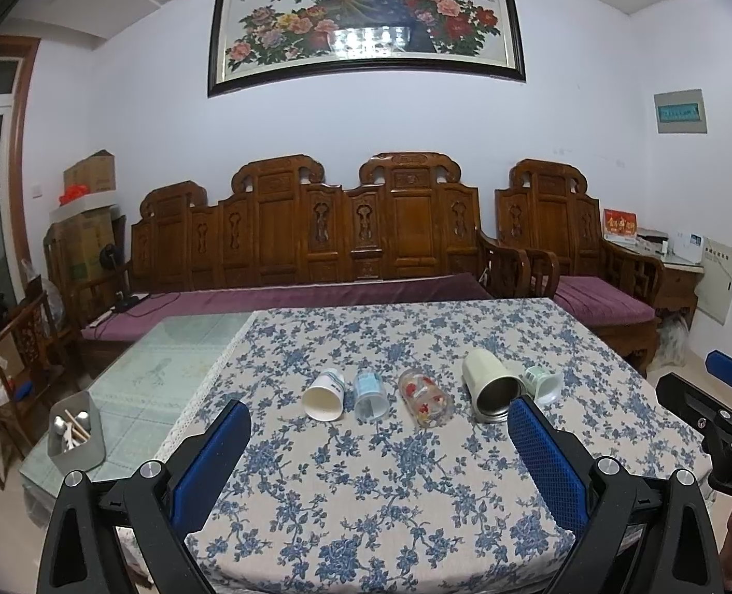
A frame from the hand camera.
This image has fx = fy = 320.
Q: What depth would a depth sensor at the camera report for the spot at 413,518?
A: 0.32 metres
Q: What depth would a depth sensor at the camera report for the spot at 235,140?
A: 1.53 metres
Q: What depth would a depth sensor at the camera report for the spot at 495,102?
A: 1.41 metres
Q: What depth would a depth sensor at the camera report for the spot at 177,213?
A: 1.62 metres
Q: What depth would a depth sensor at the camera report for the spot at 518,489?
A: 0.34 metres
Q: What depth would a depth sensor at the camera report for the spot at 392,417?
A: 0.51 metres
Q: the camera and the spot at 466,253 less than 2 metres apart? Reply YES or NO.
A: YES
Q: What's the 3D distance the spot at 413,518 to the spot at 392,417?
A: 0.20 metres
